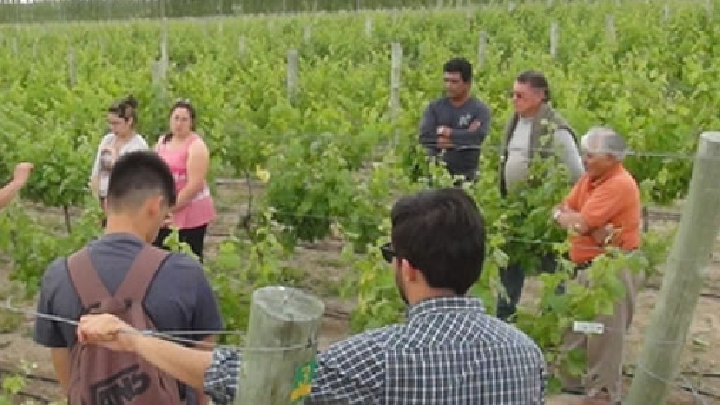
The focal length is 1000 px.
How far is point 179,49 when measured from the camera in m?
25.4

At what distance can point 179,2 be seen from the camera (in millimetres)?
45833

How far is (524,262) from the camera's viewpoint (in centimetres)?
647

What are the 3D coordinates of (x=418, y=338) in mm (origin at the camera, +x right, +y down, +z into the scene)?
(122, 290, 2145)

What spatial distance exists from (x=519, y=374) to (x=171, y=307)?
0.97 metres

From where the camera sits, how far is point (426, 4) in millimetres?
41017

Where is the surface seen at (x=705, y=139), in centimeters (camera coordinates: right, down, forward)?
(118, -21, 365)

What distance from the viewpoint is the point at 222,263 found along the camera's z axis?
4.72m

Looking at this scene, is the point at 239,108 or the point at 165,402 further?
the point at 239,108

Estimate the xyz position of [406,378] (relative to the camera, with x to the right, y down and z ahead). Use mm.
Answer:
(98, 370, 2115)

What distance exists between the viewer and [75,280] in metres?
2.69

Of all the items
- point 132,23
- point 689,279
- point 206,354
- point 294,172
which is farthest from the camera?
point 132,23

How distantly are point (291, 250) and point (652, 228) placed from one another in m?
4.23

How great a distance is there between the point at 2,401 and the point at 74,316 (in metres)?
0.33

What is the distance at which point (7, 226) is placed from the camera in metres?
6.29

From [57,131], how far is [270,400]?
23.3 feet

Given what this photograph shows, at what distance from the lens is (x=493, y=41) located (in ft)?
74.0

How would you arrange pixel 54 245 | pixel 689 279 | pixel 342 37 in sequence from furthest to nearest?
pixel 342 37, pixel 54 245, pixel 689 279

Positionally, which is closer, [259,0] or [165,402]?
[165,402]

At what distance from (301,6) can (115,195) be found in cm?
4123

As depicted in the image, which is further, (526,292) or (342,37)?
(342,37)

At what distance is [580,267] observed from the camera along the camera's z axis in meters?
5.78

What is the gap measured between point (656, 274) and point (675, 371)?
14.8 feet
